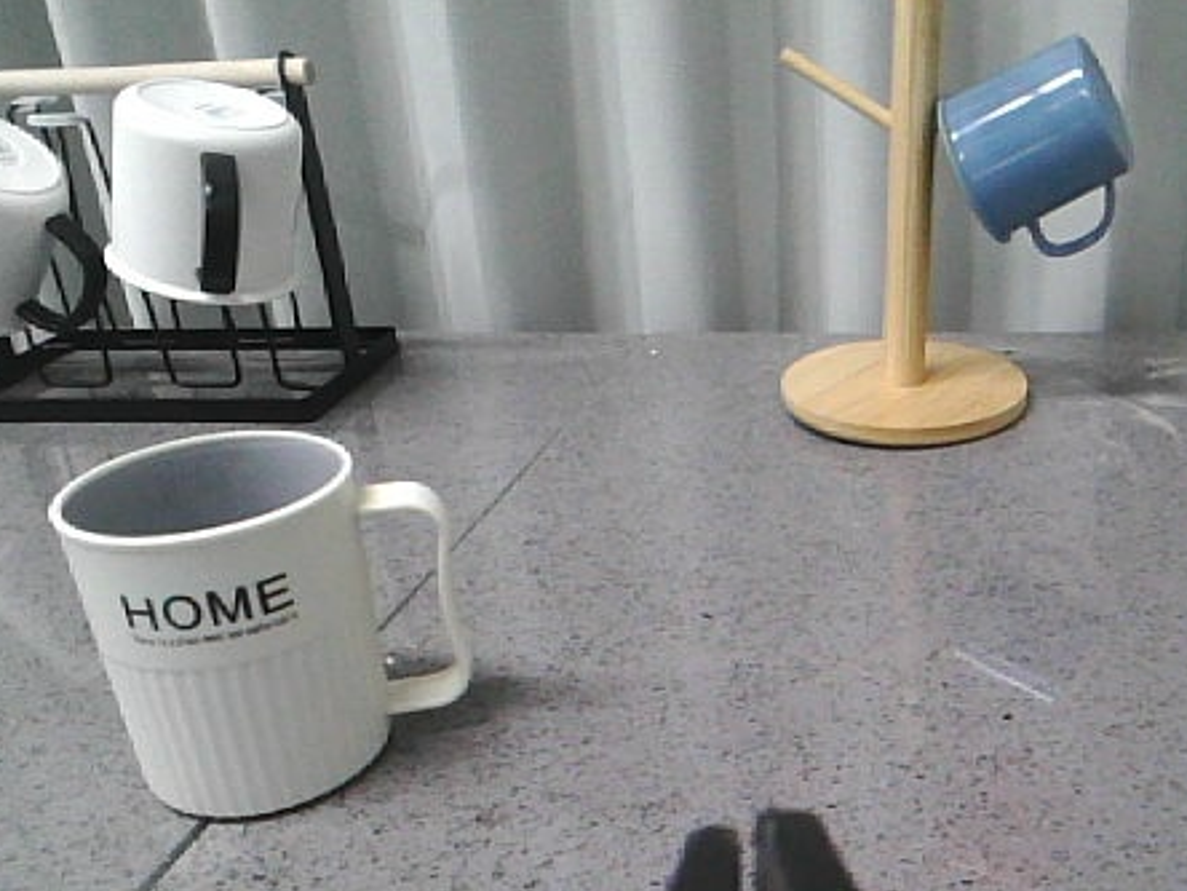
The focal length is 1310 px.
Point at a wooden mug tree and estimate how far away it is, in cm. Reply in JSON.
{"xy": [896, 391], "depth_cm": 66.9}
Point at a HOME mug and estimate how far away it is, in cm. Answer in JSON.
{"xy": [212, 547], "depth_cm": 35.2}
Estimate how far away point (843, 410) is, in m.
0.648
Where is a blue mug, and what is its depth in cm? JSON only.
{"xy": [1038, 137], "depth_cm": 58.4}
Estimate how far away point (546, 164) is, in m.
0.815
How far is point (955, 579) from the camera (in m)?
0.511
